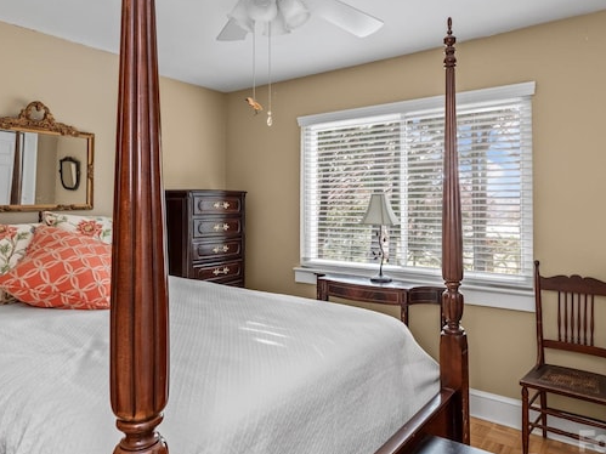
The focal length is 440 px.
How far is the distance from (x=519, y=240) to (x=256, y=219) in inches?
86.0

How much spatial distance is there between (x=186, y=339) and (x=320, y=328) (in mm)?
491

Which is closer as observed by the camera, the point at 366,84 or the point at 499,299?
the point at 499,299

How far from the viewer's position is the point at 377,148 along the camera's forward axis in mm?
3337

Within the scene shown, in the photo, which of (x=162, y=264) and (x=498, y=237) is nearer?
(x=162, y=264)

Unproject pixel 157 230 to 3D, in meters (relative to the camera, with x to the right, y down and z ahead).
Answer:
(-0.22, 0.00, 0.69)

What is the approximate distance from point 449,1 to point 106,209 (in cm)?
262

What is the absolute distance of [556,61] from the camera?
2517 millimetres

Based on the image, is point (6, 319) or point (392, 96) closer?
point (6, 319)

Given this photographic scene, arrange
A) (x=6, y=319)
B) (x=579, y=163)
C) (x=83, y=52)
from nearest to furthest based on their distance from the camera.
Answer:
(x=6, y=319)
(x=579, y=163)
(x=83, y=52)

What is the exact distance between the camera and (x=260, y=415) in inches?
43.3

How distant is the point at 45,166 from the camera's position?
113 inches

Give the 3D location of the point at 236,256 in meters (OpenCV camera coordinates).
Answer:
(-0.56, 0.25, 3.78)

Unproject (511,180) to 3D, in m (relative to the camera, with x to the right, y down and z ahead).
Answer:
(1.31, -0.29, 2.73)

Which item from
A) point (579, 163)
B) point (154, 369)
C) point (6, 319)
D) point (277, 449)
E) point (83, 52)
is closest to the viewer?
point (154, 369)

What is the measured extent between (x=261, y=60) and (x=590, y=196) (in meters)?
2.34

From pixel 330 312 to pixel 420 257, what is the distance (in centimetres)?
142

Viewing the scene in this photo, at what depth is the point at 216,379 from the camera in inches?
47.3

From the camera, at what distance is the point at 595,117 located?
2.41m

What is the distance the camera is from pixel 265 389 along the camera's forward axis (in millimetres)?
1185

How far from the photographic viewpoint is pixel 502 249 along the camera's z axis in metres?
2.79

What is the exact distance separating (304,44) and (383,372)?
220 cm

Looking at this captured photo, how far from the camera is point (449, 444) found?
5.22 feet
